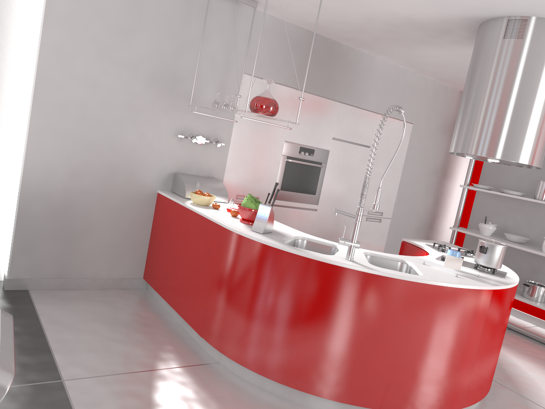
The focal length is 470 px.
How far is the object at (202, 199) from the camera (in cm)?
371.9
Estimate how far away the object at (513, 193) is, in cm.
516.0
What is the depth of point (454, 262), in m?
2.95
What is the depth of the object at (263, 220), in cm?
306.0
